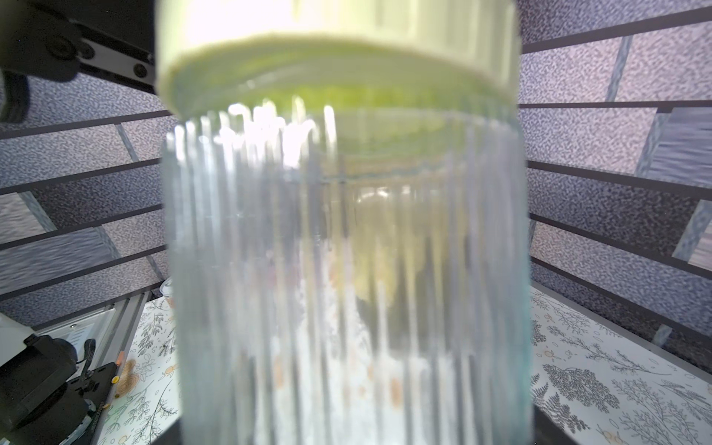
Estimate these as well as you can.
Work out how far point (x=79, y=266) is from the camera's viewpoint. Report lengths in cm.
About 54.5 centimetres from the camera.

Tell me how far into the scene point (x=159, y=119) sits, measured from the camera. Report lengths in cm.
Point (x=159, y=119) sits about 51.4 centimetres away.

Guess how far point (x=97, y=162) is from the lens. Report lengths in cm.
49.4 centimetres from the camera.

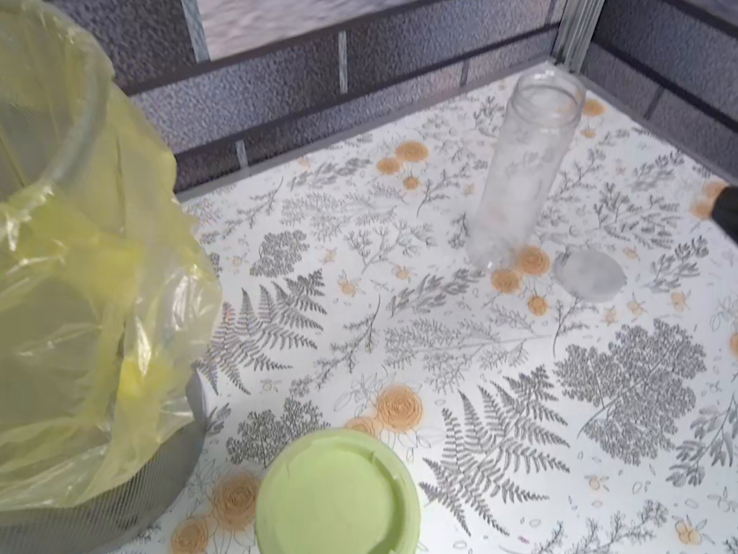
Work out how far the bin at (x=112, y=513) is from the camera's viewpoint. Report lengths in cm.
About 28.6 centimetres from the camera.

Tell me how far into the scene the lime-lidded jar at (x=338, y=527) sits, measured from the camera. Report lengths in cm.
The lime-lidded jar at (x=338, y=527) sits about 21.6 centimetres away.

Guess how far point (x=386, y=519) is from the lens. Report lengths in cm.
21.9 centimetres from the camera.

